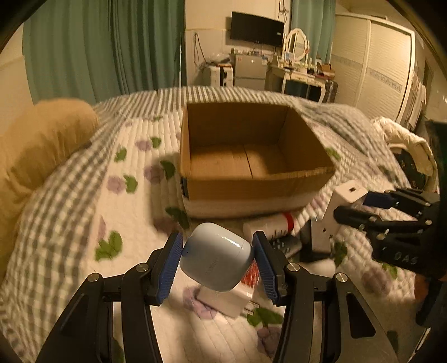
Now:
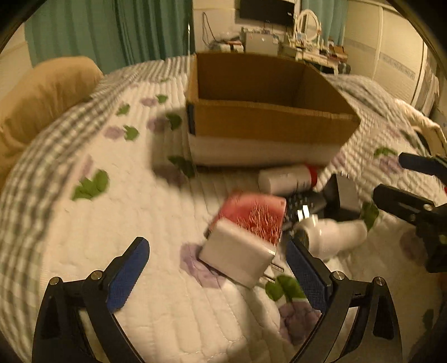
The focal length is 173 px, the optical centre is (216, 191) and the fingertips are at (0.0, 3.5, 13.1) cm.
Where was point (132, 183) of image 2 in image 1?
[139, 240]
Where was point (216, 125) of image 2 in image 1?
[205, 194]
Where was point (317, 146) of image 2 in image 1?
[294, 196]
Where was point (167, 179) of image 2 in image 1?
[167, 233]
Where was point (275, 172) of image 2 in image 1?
[255, 223]
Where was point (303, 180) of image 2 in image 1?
[281, 229]
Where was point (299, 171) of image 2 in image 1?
[277, 219]
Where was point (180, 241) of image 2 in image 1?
[182, 286]
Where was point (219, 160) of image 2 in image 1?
[209, 214]
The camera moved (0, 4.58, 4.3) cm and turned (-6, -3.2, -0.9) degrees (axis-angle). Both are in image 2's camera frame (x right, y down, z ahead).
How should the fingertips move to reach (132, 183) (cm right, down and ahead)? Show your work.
In image 1: (139, 240)
Lens distortion: too large to triangulate
Estimated depth ≈ 15.6 cm
Right of the camera ≈ -8.4 cm
Down from the camera ≈ -0.8 cm
Offset = (right, down, depth) - fingertips = (-8.4, -0.8, 15.6) - (0.0, 3.5, 13.1) = (-8.4, -4.3, 2.5) cm
Would closing now pinch that exact spot? no
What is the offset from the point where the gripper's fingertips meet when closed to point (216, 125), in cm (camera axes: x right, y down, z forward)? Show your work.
In image 1: (205, 194)
Lens distortion: too large to triangulate
Estimated depth ≈ 15.9 cm
Right of the camera ≈ -0.1 cm
Down from the camera ≈ -6.4 cm
Offset = (right, down, depth) - fingertips = (-0.1, -6.4, 15.9) - (0.0, 3.5, 13.1) = (-0.1, -9.9, 2.8) cm
Would closing now pinch that exact spot? no
